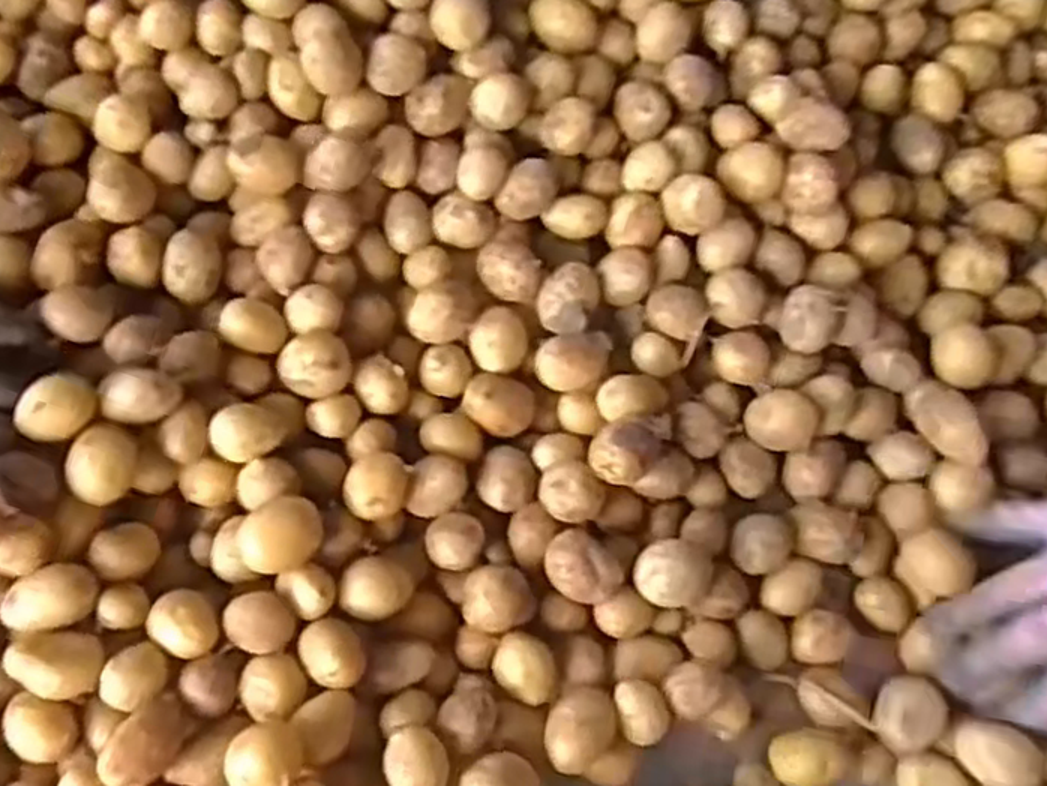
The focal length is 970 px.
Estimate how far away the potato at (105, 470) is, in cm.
47.7
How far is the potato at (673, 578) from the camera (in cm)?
48.9
